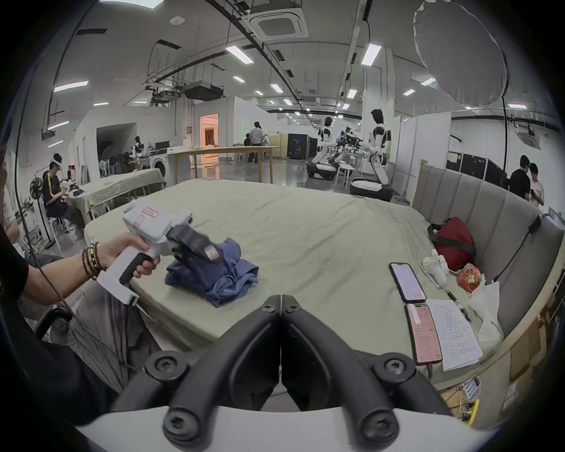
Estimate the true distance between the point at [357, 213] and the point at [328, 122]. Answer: 356.0 cm
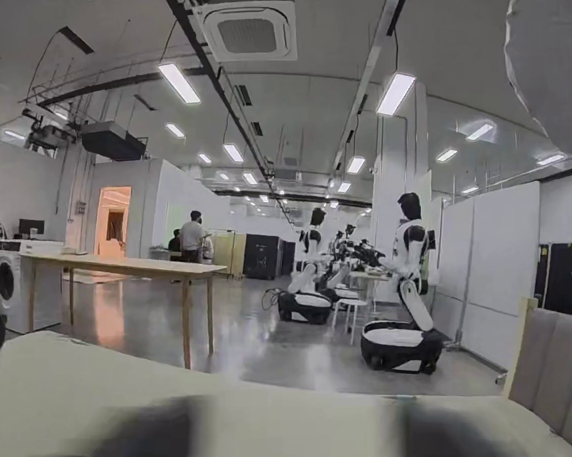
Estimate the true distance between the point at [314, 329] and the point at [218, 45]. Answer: 367.0 cm
